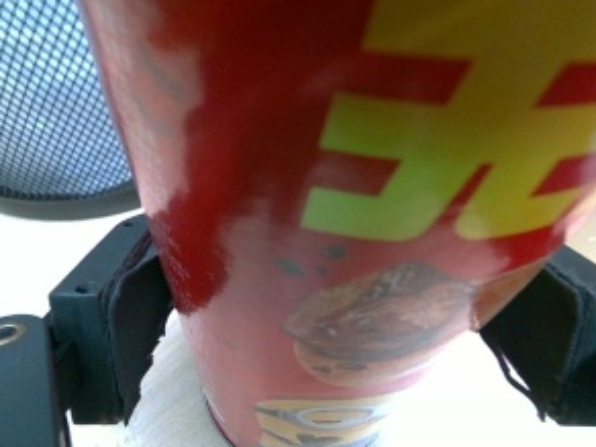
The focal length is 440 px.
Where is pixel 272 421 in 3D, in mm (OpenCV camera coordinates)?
(-5, 40, 89)

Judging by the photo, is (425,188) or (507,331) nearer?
(425,188)

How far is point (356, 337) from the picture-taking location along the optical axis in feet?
0.203

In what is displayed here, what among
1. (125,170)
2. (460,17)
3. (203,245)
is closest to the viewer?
(460,17)

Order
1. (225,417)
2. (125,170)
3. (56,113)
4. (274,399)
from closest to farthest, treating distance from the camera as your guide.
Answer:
1. (274,399)
2. (225,417)
3. (56,113)
4. (125,170)

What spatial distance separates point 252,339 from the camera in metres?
0.067

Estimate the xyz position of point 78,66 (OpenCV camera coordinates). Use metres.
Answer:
(-0.082, -0.059, 0.161)

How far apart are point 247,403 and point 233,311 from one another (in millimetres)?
33

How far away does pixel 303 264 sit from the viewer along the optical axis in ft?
0.167

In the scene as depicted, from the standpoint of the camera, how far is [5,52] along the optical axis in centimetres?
15.1

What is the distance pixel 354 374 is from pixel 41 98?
6.36 inches

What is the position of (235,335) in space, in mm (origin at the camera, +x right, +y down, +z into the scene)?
(-10, 17, 68)

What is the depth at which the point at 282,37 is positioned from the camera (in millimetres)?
33

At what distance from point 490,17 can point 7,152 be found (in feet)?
0.677

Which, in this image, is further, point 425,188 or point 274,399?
point 274,399

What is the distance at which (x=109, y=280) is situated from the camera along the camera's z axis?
7.0cm

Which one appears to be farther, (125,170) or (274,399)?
(125,170)

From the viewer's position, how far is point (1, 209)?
0.209 meters

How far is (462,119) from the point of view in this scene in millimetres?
36

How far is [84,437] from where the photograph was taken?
0.153 meters

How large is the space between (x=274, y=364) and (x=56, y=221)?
182 mm

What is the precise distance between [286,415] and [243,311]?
0.034m

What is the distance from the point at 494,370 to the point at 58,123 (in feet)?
0.654
